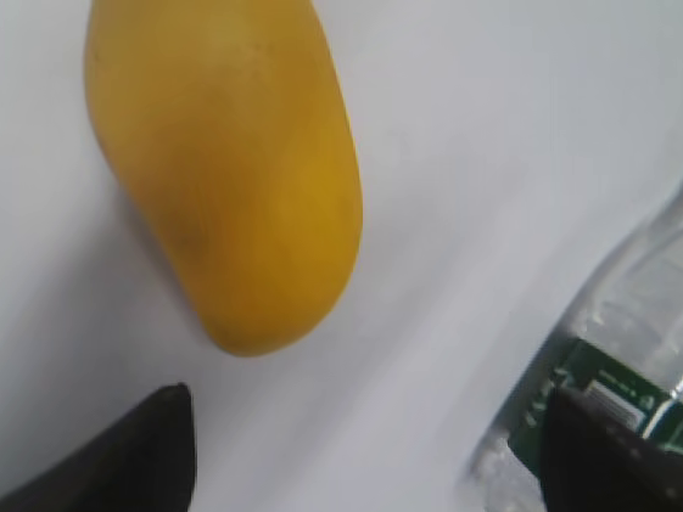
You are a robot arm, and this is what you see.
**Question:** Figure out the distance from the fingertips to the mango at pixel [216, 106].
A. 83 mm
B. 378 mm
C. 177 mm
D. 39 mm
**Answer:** A

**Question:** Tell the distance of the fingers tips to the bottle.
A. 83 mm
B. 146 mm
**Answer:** B

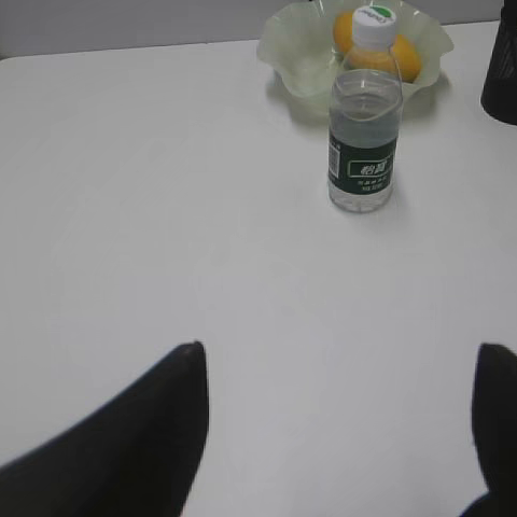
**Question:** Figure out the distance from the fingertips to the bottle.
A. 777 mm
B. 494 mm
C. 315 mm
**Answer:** C

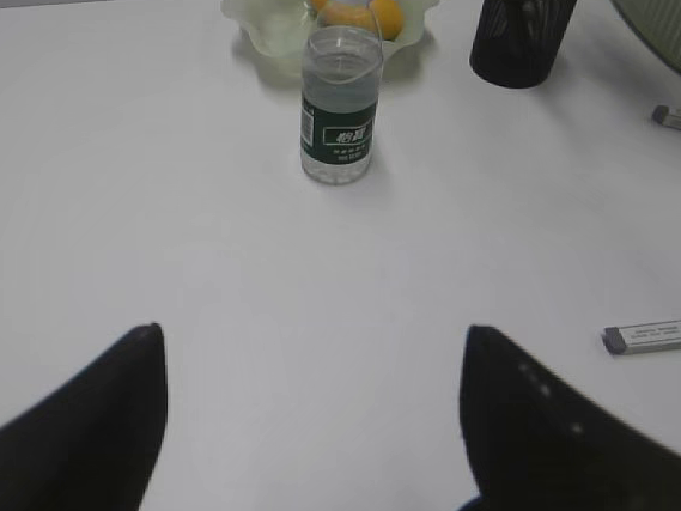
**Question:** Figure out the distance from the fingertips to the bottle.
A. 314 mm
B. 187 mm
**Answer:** A

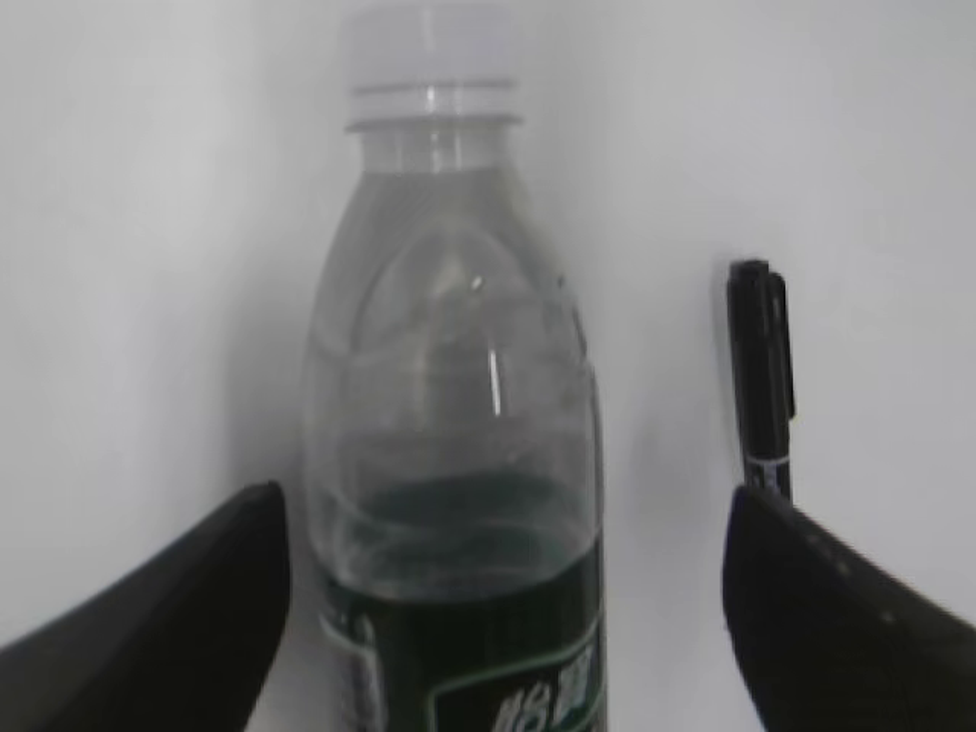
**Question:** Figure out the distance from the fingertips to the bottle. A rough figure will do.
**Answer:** 16 mm.

